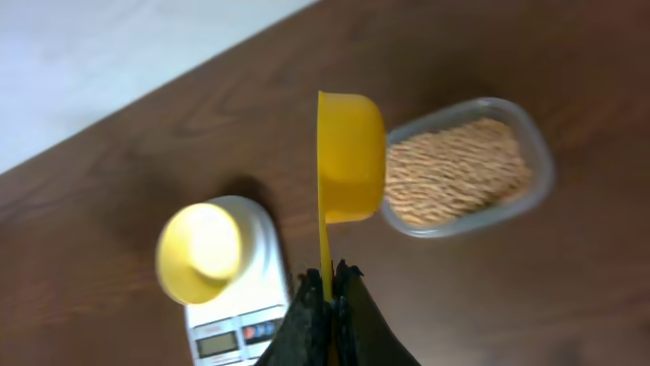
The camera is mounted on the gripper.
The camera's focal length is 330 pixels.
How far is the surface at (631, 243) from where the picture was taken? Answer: The surface at (631, 243) sits about 12.7 inches away.
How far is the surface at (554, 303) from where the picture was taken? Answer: The surface at (554, 303) sits about 13.0 inches away.
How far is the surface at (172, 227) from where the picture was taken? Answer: The surface at (172, 227) sits about 16.3 inches away.
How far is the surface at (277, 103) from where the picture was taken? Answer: The surface at (277, 103) sits about 19.9 inches away.
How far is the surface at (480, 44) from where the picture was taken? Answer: The surface at (480, 44) sits about 16.5 inches away.
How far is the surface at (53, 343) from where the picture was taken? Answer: The surface at (53, 343) sits about 21.7 inches away.
